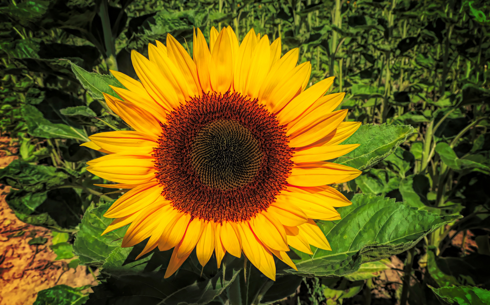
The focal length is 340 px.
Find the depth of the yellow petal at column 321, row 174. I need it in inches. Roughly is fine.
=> approx. 10 inches
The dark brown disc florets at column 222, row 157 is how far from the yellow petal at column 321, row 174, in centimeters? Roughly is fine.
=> approx. 7 centimeters
